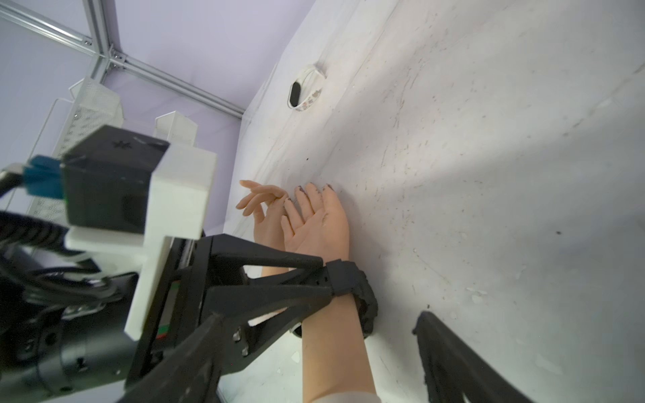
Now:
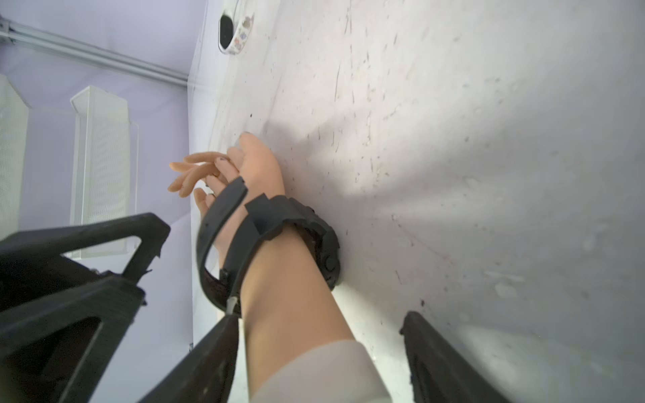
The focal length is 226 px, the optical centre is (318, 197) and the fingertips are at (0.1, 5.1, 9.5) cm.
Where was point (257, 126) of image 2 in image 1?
[312, 168]
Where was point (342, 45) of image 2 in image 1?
[391, 134]
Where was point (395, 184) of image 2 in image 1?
[417, 229]
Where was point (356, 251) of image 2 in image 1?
[385, 270]
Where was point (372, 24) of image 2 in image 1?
[412, 128]
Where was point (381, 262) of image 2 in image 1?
[403, 279]
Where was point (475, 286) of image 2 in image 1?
[460, 296]
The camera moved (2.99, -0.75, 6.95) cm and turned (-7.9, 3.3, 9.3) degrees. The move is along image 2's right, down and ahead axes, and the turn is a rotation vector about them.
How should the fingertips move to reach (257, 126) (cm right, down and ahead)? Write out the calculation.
In image 1: (312, 168)
Lens distortion: small
Without the rotation = (312, 168) rotated by (7.9, -3.3, -9.3) degrees = (291, 138)
Disparity in x = 291 - 257 = 34 px
Pixels from centre = 291 - 318 = -27 px
Depth = (focal length × move right - pixels from centre × move ahead) / disparity = (226 × 2.99 - (-27) × 6.95) / 34 = (675.74 - (-187.65)) / 34 = 863.39 / 34 = 25.4 cm
Right of the camera ≈ -6.8 cm
Down from the camera ≈ -7.5 cm
Offset = (right, down, depth) - fingertips = (-6.8, -7.5, 25.4) - (0.1, 5.1, 9.5) = (-6.9, -12.6, 15.9) cm
Between the fingers? no
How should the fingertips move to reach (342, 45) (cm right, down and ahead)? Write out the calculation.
In image 1: (391, 134)
Lens distortion: small, but non-square pixels can throw off triangulation
Estimated depth ≈ 14.1 cm
Right of the camera ≈ 1.5 cm
Down from the camera ≈ -8.8 cm
Offset = (right, down, depth) - fingertips = (1.5, -8.8, 14.1) - (0.1, 5.1, 9.5) = (1.4, -13.9, 4.6) cm
Between the fingers? no
